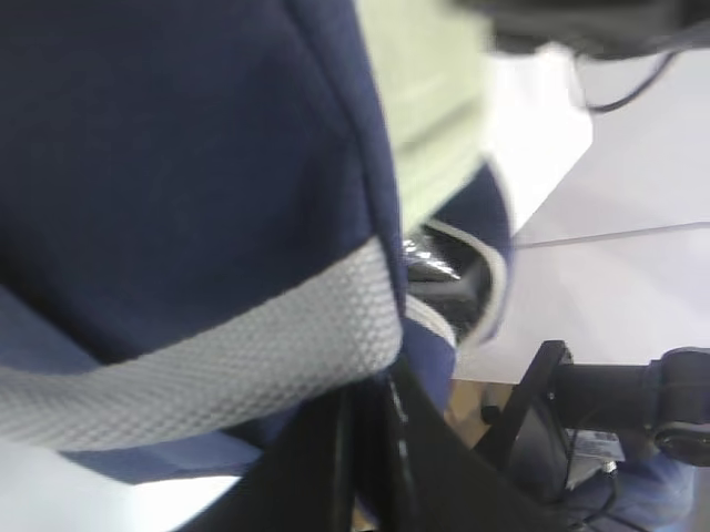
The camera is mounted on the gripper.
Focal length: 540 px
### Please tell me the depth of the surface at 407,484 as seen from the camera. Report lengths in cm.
7.0

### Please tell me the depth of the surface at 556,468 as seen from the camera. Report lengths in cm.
59.9

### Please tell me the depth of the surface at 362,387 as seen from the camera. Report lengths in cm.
9.8

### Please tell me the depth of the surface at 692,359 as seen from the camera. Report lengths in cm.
55.7

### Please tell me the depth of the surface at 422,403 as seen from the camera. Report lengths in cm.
9.3

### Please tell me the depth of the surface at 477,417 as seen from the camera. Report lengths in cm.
181.7

